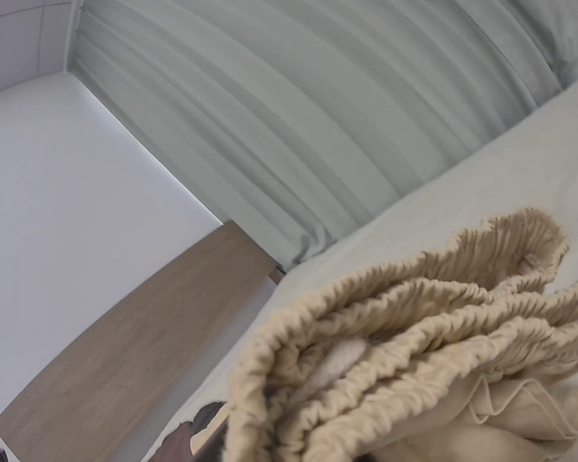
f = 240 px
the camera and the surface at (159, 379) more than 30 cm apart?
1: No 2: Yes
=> 2
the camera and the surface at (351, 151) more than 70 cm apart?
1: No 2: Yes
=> 2
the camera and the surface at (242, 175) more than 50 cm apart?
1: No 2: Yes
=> 2
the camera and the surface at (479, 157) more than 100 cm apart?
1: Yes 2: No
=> 2
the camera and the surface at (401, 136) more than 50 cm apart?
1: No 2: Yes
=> 2
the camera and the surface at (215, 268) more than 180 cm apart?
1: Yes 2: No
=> 2
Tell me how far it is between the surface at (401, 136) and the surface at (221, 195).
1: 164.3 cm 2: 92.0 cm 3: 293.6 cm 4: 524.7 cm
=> 2
